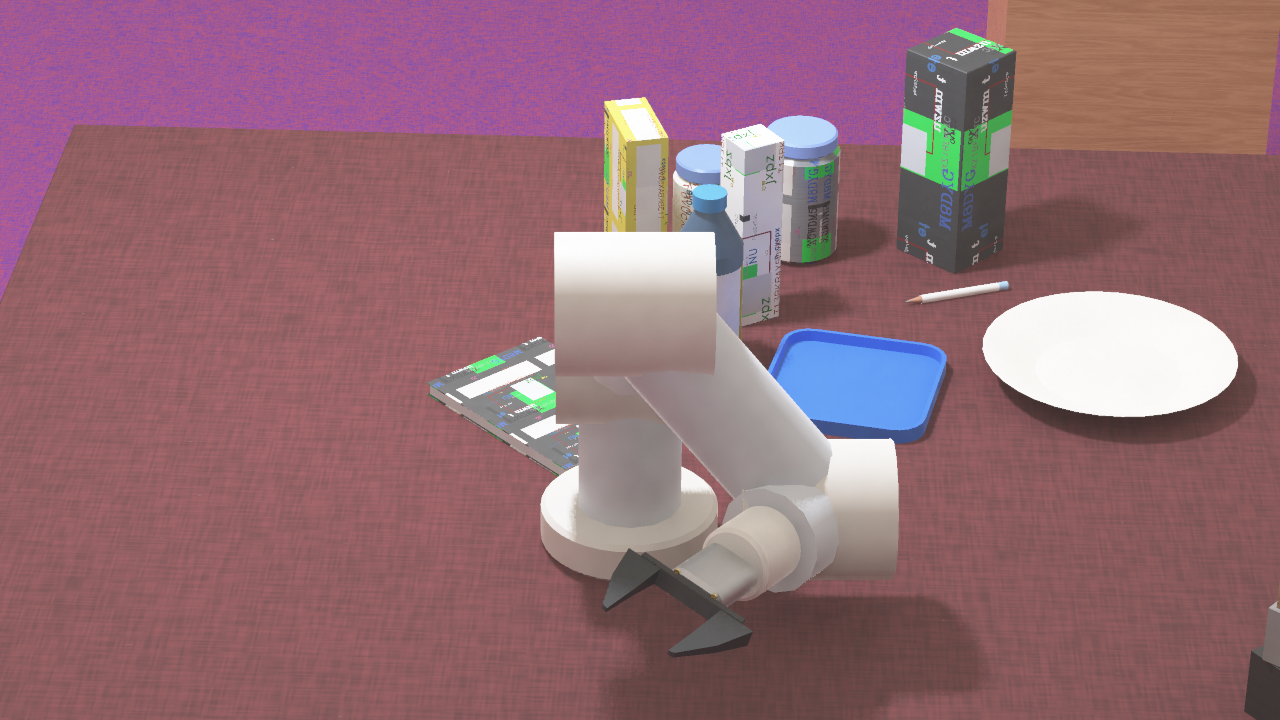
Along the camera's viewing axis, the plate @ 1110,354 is 3.04 meters out.
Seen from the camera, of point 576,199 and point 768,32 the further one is point 768,32.
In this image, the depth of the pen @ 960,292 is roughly 3.13 meters.
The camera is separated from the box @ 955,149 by 3.12 meters.
